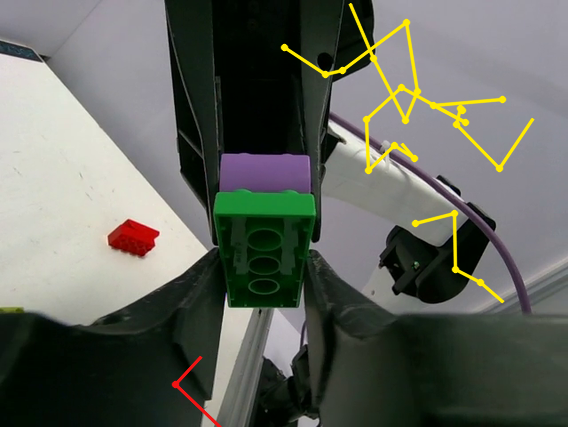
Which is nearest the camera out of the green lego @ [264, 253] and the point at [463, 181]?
Going with the green lego @ [264, 253].
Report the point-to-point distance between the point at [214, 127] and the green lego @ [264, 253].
Looks like 60 millimeters.
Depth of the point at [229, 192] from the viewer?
112 millimeters from the camera.
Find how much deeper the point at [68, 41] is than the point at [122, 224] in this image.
Roughly 207 millimeters farther from the camera.
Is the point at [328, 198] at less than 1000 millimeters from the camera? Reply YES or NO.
YES
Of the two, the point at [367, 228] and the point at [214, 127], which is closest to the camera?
The point at [214, 127], it seems.
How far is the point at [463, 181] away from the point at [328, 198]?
About 272 millimeters.
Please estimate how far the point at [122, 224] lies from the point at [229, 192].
Close to 473 millimeters.
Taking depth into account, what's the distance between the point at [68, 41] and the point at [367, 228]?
About 756 millimeters.
